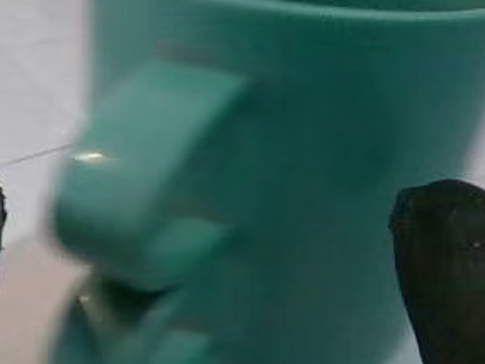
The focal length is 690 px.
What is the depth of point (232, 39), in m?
0.10
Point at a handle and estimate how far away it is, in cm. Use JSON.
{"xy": [143, 135], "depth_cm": 9.2}
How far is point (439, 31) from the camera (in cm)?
10.1
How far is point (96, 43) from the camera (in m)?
0.12
